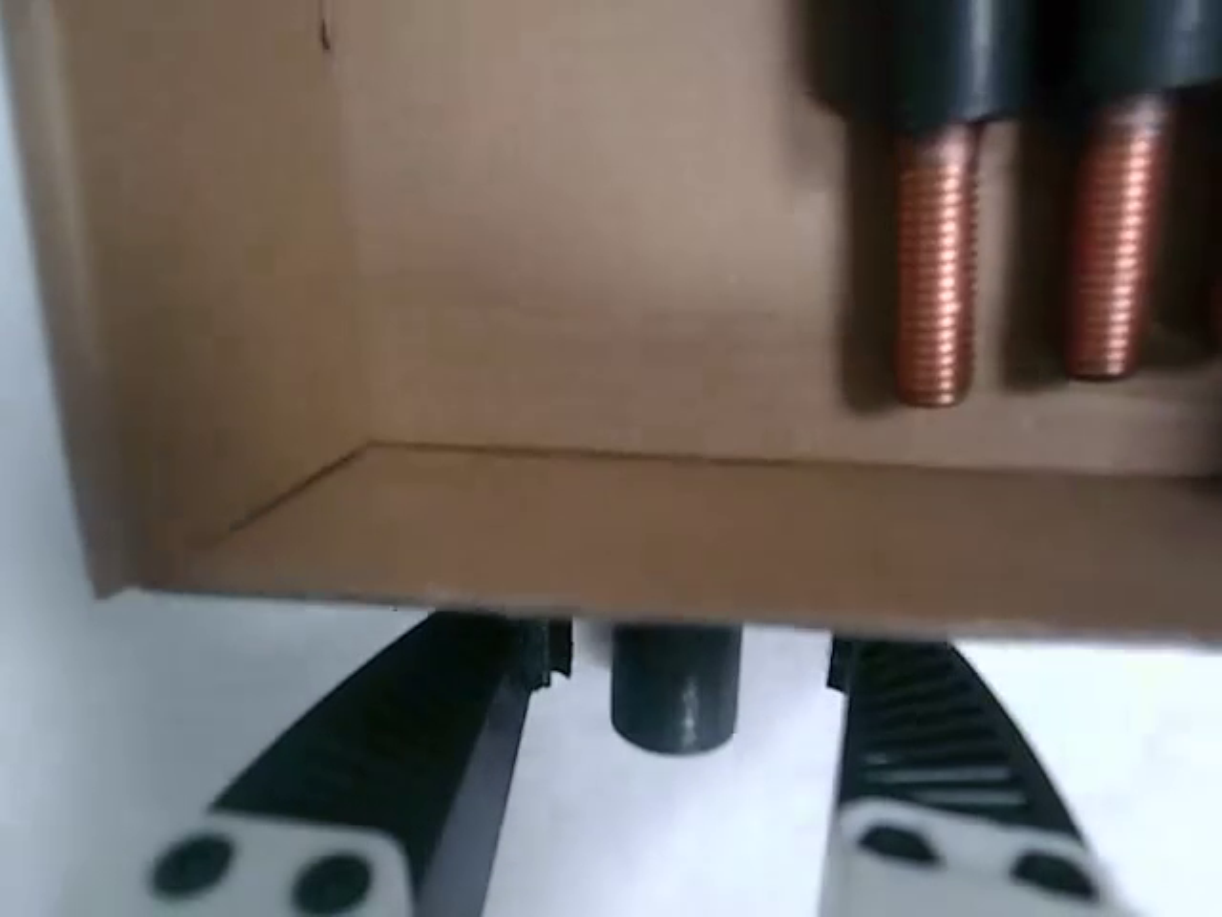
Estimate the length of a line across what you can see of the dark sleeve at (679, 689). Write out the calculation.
Actual size ~ 1.8 cm
Edge pixels: (611, 689), (737, 689)
Size in pixels = 737 - 611 = 126 px
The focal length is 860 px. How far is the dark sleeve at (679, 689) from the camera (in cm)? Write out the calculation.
Depth = focal length * actual size / size in pixels = 860 * 1.8 / 126 = 12.3 cm
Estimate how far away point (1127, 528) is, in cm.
10.2
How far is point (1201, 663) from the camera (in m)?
0.130
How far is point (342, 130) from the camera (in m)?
0.115
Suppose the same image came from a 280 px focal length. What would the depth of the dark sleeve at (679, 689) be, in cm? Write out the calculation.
Depth = focal length * actual size / size in pixels = 280 * 1.8 / 126 = 4.0 cm
